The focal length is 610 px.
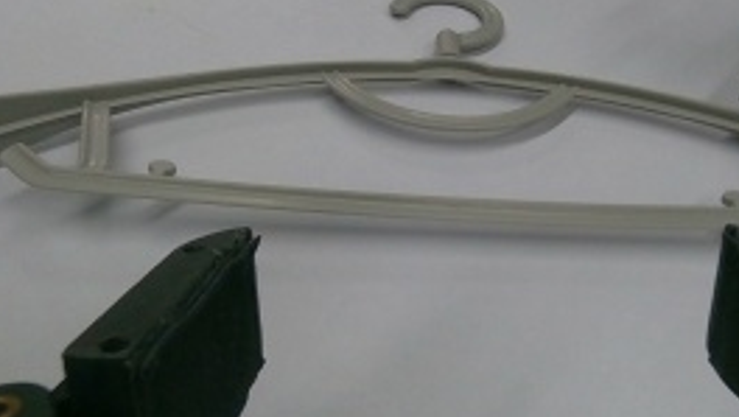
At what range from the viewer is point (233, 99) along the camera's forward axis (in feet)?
0.956

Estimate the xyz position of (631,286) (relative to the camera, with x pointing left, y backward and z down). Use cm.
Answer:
(-9.8, -21.9, 2.9)

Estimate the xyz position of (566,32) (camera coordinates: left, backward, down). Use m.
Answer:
(-0.112, -0.337, -0.100)

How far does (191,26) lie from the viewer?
1.090ft

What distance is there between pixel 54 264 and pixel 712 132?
0.945 feet

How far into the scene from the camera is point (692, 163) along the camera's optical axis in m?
0.264

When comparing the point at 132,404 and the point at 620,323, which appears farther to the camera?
the point at 620,323

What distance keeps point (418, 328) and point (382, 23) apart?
195 mm

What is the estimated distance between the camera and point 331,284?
0.721 ft

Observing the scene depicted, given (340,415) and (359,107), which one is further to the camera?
(359,107)

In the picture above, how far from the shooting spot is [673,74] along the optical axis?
1.024 ft

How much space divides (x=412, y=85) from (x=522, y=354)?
0.153 meters

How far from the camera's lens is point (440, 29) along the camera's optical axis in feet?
1.102

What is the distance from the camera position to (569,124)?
0.283m

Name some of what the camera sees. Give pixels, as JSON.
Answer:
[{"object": "whole hanger", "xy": [432, 155]}]

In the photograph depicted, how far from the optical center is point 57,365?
0.649 feet

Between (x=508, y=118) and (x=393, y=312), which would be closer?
(x=393, y=312)

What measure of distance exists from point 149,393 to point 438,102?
24.4cm
